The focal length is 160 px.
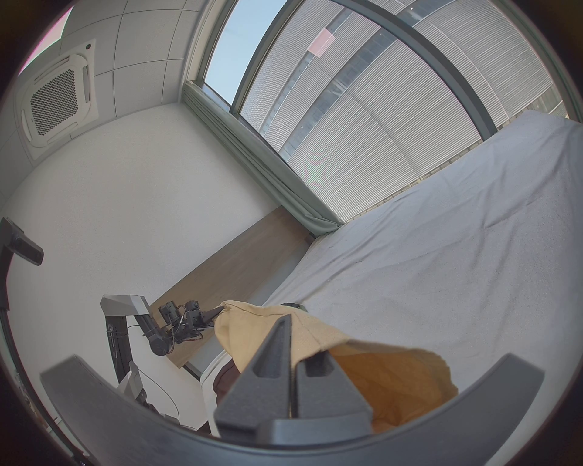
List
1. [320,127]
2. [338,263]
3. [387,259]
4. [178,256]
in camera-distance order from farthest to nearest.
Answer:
[320,127] → [178,256] → [338,263] → [387,259]

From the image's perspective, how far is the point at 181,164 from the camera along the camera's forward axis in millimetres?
1178

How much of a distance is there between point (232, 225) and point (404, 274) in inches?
46.33

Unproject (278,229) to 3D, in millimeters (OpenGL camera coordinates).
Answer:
(-106, 36, -1393)

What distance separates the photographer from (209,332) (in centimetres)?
78.9

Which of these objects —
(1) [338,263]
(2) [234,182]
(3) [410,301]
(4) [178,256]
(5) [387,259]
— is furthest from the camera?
(2) [234,182]

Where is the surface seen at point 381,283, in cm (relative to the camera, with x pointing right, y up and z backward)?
(27.7, -15.2, -42.8)

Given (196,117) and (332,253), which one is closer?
(332,253)

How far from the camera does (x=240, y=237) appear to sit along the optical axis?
1.183m

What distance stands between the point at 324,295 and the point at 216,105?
193.7 cm

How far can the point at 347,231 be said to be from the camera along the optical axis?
42.64 inches

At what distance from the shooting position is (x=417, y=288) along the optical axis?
31.1cm

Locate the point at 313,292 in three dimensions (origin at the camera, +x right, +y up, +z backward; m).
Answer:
(0.102, -0.268, -0.692)

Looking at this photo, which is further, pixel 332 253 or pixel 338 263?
pixel 332 253

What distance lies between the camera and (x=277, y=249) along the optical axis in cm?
130.2

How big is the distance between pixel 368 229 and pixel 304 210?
63.8 centimetres

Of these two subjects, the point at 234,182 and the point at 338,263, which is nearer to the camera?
the point at 338,263

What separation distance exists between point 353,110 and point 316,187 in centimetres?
69.0

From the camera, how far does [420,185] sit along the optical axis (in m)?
0.731

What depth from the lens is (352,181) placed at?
3.783 feet

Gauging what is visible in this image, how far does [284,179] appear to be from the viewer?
1.321 m

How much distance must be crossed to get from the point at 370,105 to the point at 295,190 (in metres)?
0.870

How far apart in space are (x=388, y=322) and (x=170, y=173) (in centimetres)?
166.3
